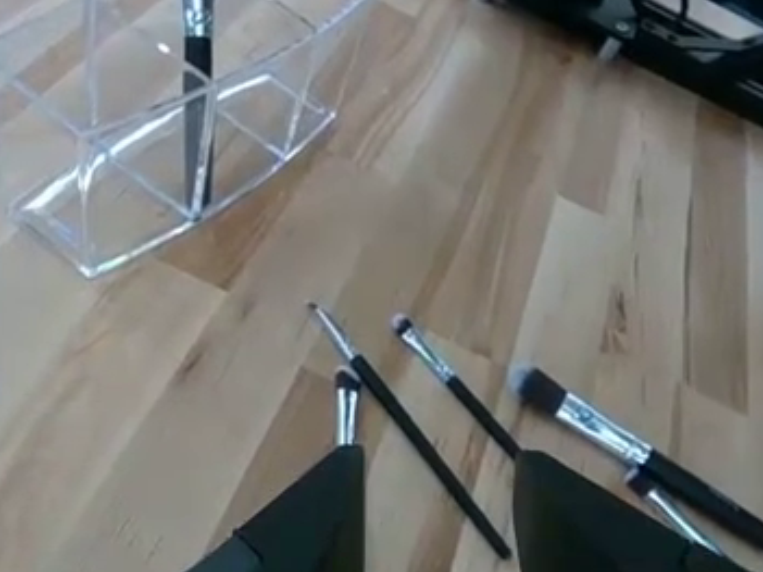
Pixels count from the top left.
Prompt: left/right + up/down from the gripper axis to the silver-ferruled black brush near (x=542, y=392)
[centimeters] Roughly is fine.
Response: Right: 6 cm; down: 7 cm

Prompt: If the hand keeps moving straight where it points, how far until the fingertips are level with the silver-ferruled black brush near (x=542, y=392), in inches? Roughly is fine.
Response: 8 in

